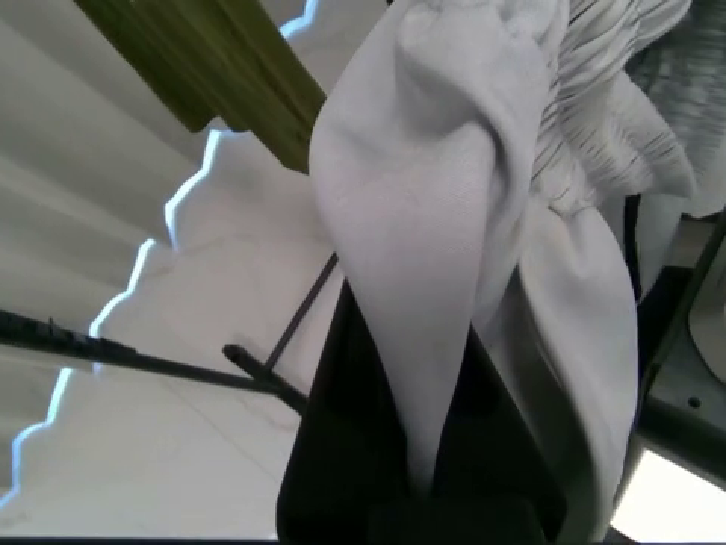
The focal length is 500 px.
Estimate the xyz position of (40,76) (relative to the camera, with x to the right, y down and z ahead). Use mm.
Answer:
(-704, -428, 1038)

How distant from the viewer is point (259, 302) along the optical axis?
1.27m

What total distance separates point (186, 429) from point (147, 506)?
0.674 ft

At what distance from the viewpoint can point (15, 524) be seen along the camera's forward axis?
1.30 meters

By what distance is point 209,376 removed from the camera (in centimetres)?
87.8

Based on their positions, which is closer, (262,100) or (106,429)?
(262,100)

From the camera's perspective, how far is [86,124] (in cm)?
116.7

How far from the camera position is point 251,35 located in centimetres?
55.2

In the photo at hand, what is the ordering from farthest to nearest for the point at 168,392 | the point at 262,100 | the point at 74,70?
the point at 168,392 → the point at 74,70 → the point at 262,100

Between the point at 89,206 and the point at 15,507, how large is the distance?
874 mm

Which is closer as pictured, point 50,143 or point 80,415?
point 50,143

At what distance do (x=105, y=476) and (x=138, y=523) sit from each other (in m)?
0.17

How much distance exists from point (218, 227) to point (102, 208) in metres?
0.31

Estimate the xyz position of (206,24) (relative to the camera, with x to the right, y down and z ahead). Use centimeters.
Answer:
(-17.3, -27.4, 53.5)

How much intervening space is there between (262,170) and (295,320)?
0.48 meters

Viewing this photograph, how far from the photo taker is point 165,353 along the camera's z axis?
1321 mm

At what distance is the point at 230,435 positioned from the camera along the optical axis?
116.3cm

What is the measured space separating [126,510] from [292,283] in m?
0.70

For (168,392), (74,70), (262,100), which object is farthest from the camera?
(168,392)

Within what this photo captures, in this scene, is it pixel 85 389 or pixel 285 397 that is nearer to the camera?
pixel 285 397

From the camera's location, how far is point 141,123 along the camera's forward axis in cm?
126.8

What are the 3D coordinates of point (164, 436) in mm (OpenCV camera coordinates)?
(-507, 420, 1229)

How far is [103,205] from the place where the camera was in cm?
126.5
